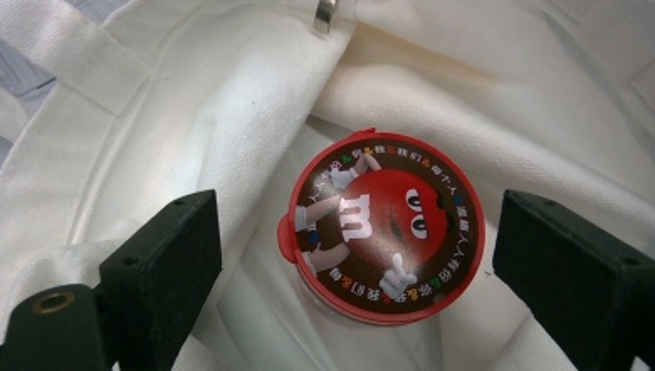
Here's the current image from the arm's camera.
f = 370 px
<question>Tell me the distance between the camera and the metal clasp. Tell me briefly.</question>
<answer>0.170 meters, roughly.</answer>
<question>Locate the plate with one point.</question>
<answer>I can't see the plate here.</answer>
